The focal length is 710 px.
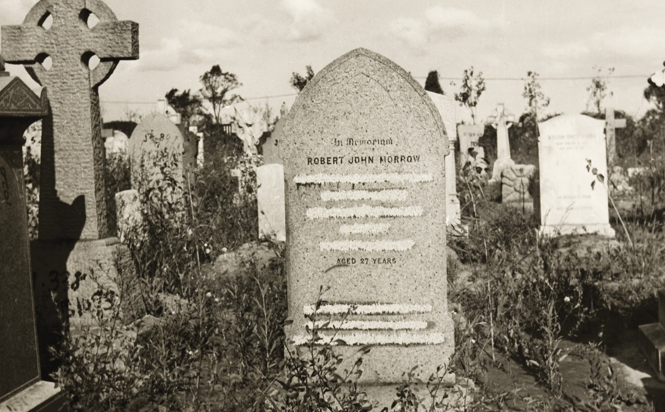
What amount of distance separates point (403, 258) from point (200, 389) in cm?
130

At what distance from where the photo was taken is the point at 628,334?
17.9 feet

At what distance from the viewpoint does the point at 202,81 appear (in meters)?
23.6

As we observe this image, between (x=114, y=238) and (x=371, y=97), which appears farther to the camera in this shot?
(x=114, y=238)

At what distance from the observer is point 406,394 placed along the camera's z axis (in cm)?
359

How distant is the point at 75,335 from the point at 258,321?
4.15ft

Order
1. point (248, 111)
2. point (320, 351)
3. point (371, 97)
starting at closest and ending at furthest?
1. point (320, 351)
2. point (371, 97)
3. point (248, 111)

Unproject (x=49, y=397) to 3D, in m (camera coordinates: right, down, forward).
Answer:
(-1.42, 0.96, 3.55)

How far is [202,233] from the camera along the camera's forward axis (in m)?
7.44

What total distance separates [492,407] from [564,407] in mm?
411

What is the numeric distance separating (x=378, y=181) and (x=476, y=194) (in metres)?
7.44

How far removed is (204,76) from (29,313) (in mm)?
20875

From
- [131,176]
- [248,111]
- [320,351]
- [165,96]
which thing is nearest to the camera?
[320,351]

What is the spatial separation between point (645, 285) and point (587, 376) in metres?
2.15

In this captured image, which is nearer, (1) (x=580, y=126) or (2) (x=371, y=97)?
(2) (x=371, y=97)

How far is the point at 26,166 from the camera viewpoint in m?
9.27

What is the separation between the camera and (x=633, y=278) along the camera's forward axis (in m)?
6.73

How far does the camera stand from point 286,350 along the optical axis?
12.7ft

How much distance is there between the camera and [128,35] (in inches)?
201

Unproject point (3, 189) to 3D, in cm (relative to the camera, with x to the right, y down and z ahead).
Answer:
(-160, -8, 344)

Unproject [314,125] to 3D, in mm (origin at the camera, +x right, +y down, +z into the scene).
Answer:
(-99, -441, 3874)

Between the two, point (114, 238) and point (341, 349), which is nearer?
point (341, 349)

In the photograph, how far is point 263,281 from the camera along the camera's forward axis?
5916mm
